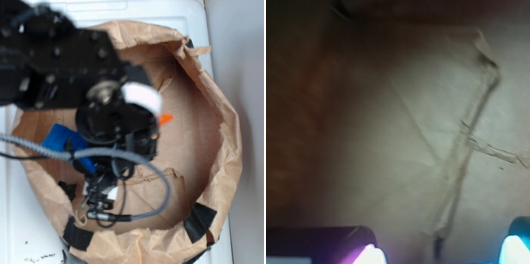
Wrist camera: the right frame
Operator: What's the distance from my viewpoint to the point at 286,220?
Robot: 15.4 cm
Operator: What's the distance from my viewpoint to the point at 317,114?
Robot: 16.2 cm
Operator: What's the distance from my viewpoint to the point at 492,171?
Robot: 12.5 cm
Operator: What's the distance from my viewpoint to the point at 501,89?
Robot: 13.0 cm
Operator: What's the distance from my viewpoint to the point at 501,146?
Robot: 12.6 cm
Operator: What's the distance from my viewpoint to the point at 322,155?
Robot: 16.1 cm
